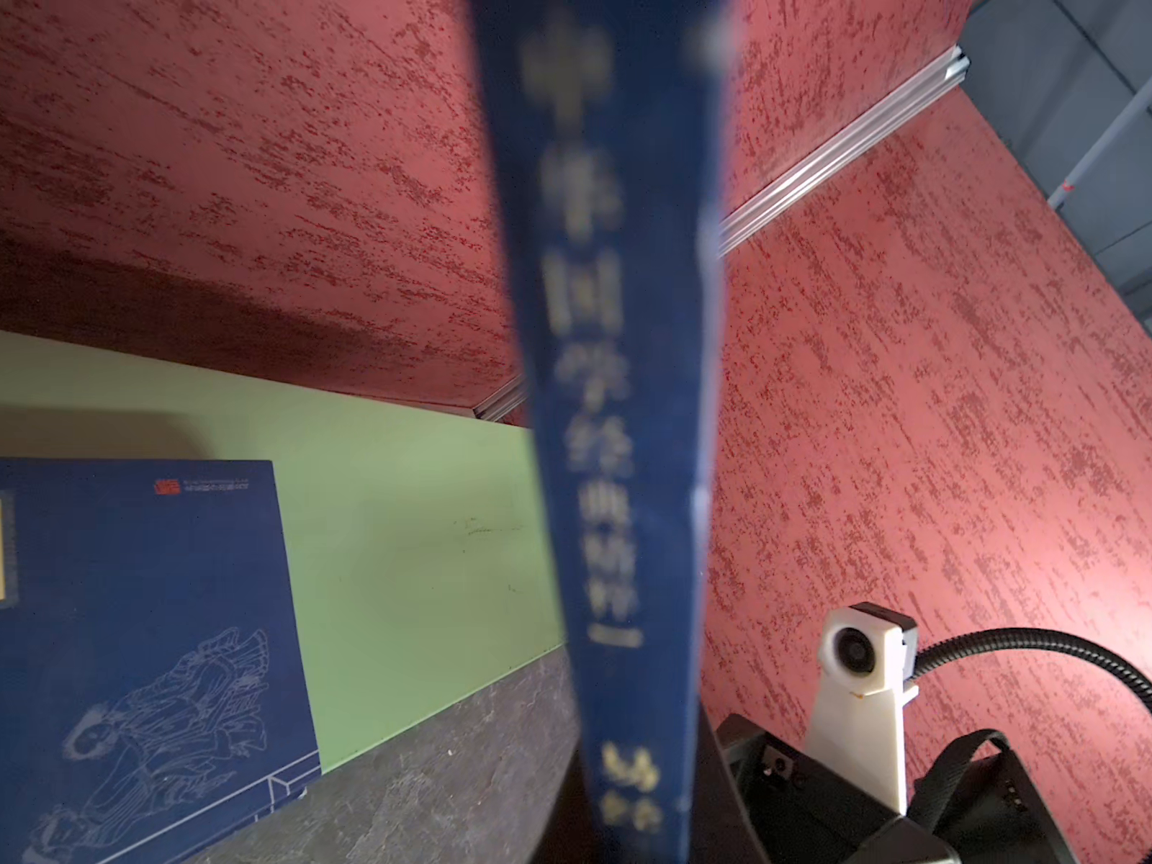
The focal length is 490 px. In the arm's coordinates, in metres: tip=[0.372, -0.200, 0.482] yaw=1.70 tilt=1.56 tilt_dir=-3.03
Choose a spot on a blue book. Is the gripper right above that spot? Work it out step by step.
Blue book: pixel (138, 721)
Going straight down, the gripper lands: below the image
Error right in the image ≈ -0.044 m
Error up in the image ≈ 0.037 m
Image right, in the arm's axes = (cos(yaw), sin(yaw)) = (cos(1.70), sin(1.70)) = (-0.129, 0.992)
Image up, in the arm's axes = (-sin(yaw), cos(yaw)) = (-0.992, -0.129)
Move = error right · image right + error up · image up = -0.044 · (-0.129, 0.992) + 0.037 · (-0.992, -0.129) = (-0.031, -0.048) m
Target = tip + move = (0.372, -0.200) + (-0.031, -0.048) = (0.341, -0.248) m
Length of the move = √((-0.031)² + (-0.048)²) = 0.057 m
Lined up (within 0.02 m)? 0.057 ≥ 0.02, so no
